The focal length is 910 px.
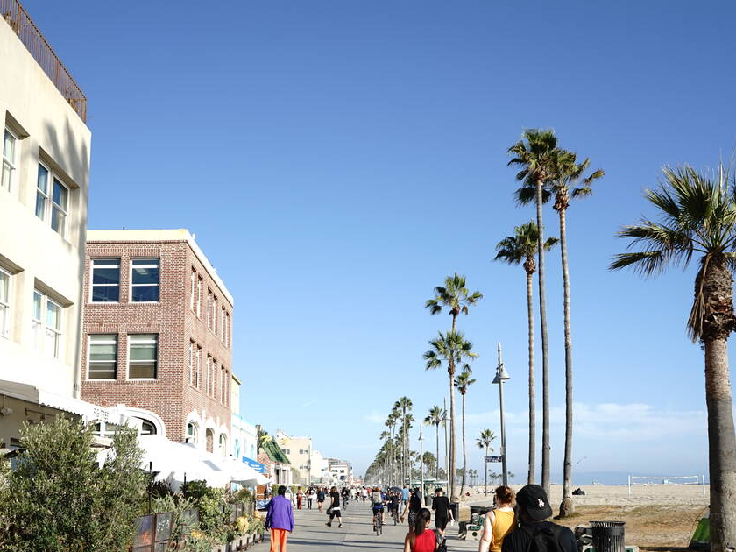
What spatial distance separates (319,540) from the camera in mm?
28780

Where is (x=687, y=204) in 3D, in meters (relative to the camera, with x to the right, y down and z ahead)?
(6.72, -1.50, 19.18)

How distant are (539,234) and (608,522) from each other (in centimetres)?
2080

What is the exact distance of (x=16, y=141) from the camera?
18868 millimetres

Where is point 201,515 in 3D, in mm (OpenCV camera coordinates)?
(-3808, 5496, 20902)

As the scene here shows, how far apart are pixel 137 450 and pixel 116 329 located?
22.2 metres

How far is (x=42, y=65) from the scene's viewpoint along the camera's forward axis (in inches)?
815

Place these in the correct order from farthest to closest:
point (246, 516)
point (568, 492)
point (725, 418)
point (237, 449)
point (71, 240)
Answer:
point (237, 449), point (568, 492), point (246, 516), point (71, 240), point (725, 418)

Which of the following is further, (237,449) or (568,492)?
(237,449)

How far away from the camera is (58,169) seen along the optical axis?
21.1 meters

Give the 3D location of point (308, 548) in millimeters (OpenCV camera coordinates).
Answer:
(-1604, 7377, 24717)

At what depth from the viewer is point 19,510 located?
1189 centimetres

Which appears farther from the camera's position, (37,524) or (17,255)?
(17,255)

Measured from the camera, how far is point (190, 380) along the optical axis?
35087 mm

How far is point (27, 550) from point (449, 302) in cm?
5555

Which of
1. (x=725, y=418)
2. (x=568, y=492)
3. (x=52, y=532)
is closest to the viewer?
(x=52, y=532)

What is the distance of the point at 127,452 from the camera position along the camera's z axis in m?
12.9

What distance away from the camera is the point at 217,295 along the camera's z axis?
41993 millimetres

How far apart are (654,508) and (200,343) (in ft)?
64.8

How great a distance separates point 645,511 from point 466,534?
31.4 ft

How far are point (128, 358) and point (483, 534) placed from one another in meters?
27.6

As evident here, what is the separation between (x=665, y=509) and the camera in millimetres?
36386

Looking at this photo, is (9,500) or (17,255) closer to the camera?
(9,500)
